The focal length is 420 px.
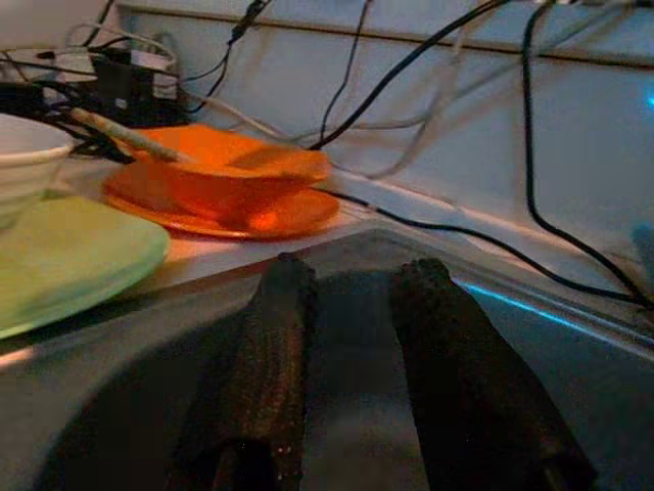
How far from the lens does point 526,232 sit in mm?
416

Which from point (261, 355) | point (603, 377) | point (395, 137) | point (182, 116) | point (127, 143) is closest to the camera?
point (261, 355)

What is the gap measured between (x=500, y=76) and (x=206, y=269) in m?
0.33

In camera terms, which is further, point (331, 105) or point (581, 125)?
point (331, 105)

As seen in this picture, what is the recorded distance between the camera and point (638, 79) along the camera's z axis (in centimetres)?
34.5

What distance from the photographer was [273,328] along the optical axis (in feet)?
0.23

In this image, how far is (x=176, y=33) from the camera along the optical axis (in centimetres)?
69.5

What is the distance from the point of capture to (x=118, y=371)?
185 mm

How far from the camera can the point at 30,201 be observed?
0.23 m

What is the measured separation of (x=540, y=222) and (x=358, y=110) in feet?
0.67

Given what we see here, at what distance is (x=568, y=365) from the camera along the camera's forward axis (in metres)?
0.33

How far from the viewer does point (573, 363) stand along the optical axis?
1.074ft

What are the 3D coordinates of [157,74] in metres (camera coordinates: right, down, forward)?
(-0.260, -0.260, 0.630)

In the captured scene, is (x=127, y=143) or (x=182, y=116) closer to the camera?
(x=127, y=143)

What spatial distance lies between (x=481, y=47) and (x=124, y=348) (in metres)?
0.40

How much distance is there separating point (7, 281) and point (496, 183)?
0.42 meters

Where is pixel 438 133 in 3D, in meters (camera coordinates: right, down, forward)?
(0.125, -0.121, 0.455)

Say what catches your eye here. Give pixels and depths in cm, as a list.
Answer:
- stick-like utensil [124, 134]: 26.0 cm
- orange plate [220, 215]: 35.8 cm
